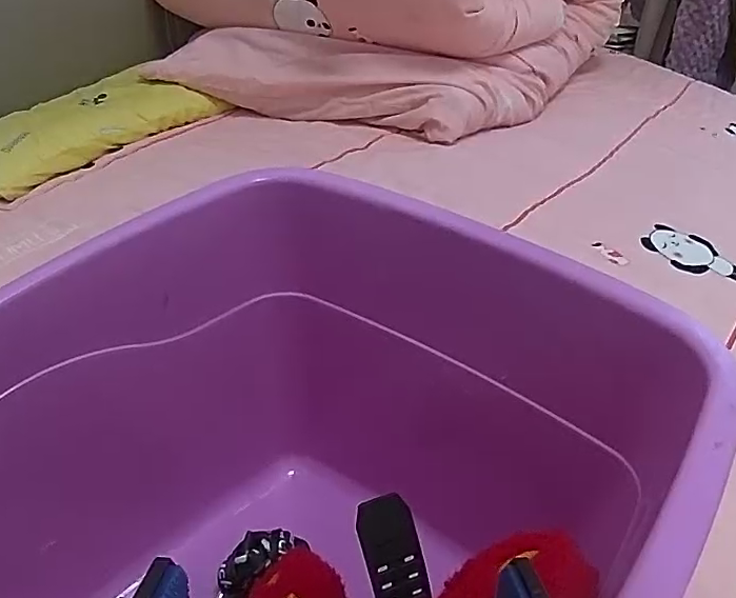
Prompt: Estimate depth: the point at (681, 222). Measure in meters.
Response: Estimated at 0.707 meters.

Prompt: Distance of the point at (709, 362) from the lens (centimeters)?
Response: It's about 20.5 centimeters away.

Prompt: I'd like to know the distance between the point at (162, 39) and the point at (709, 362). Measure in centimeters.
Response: That's roughly 113.4 centimeters.

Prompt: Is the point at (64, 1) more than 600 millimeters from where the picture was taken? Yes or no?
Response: Yes

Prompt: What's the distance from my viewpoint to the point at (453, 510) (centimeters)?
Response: It's roughly 33.4 centimeters from the lens.

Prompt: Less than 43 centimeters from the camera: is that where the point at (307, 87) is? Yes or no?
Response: No

